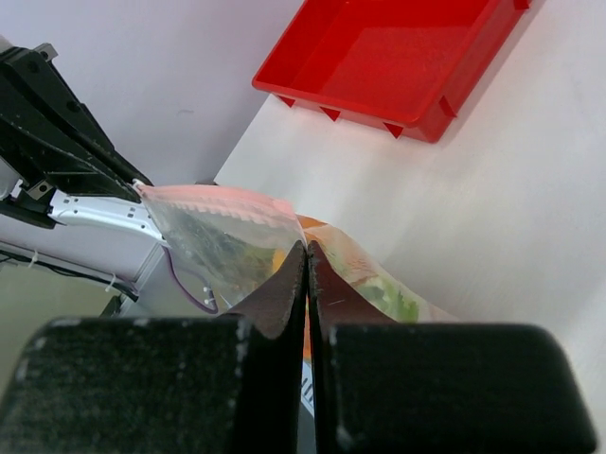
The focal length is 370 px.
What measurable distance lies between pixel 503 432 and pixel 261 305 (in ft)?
0.217

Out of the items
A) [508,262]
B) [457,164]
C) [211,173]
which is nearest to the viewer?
[508,262]

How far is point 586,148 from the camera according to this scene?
39.5 cm

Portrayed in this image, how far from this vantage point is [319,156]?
673 mm

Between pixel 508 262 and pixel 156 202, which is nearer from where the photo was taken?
pixel 156 202

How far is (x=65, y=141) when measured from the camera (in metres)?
0.286

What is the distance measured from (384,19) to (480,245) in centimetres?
50.1

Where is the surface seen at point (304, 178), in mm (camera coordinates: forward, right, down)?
(676, -5, -92)

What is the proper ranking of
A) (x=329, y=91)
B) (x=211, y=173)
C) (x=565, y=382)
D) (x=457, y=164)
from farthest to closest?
(x=211, y=173)
(x=329, y=91)
(x=457, y=164)
(x=565, y=382)

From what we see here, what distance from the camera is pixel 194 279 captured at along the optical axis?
0.756m

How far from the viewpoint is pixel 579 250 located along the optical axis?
361mm

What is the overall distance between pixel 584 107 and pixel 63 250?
87.0 cm

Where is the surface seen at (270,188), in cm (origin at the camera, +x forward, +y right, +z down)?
(73.4, -7.3, -7.9)

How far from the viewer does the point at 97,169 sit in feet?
0.982

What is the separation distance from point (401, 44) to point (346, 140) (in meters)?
0.196

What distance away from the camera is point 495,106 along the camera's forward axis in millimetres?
487

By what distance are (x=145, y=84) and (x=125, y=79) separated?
0.037 meters

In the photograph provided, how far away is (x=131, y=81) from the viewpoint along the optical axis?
72.3cm

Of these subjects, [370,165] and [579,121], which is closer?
[579,121]

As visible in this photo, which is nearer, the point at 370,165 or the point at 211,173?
the point at 370,165

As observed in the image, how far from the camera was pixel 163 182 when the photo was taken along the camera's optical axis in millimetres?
827

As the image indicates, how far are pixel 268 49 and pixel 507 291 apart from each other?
28.74 inches

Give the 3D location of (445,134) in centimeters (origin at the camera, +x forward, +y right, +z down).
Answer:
(51.6, 19.3, -13.2)
